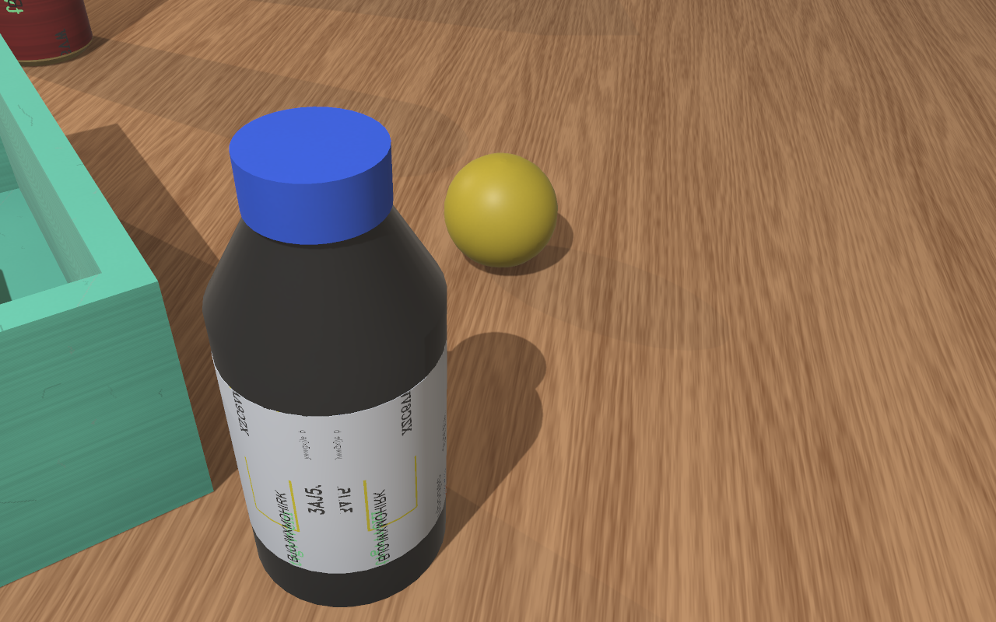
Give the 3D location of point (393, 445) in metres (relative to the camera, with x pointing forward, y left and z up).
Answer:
(0.185, 0.023, -0.029)

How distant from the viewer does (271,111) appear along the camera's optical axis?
42.2 cm

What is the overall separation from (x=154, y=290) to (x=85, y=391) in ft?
0.097

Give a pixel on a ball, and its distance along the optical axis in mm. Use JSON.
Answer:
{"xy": [500, 210], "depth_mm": 301}

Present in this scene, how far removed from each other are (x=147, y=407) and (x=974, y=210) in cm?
34.7

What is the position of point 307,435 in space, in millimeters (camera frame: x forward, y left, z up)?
(176, 39, -26)

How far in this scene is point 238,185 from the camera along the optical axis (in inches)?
6.23

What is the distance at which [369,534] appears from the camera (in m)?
0.200

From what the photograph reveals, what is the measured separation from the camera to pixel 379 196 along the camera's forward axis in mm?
161

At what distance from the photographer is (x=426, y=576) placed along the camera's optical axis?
22.4cm

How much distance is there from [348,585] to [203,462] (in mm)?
56

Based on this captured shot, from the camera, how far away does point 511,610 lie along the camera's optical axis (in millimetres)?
218

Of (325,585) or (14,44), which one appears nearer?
(325,585)

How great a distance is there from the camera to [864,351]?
30.2cm

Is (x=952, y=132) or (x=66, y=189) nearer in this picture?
(x=66, y=189)

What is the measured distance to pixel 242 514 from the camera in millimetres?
237

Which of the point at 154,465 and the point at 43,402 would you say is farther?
the point at 154,465

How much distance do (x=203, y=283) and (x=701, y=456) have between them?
0.614 ft
